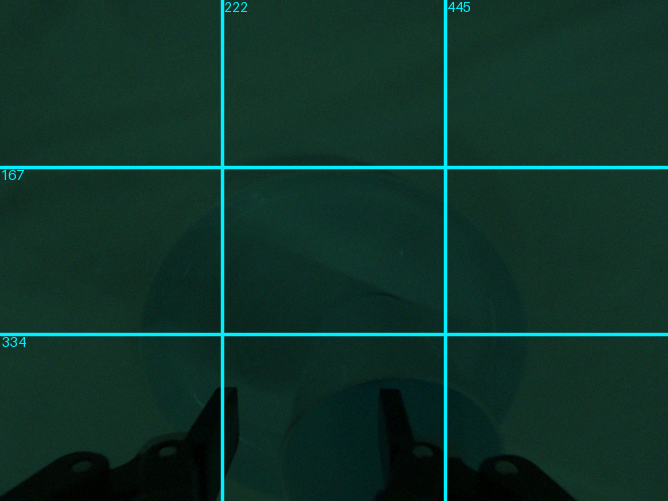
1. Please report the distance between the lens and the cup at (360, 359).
16.1 centimeters
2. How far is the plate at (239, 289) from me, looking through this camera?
22.1 centimeters
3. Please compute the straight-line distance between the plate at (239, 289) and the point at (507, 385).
14.8 centimeters
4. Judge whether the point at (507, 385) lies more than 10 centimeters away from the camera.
Yes
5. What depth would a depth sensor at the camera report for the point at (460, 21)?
18.5 centimeters
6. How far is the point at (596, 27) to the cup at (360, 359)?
16.5 centimeters
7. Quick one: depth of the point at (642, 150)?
20.3 centimeters
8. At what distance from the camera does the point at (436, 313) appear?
22.6 centimeters
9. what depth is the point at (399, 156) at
20.3 centimeters
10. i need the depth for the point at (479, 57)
19.0 centimeters
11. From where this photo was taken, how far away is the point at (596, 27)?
18.6 centimeters
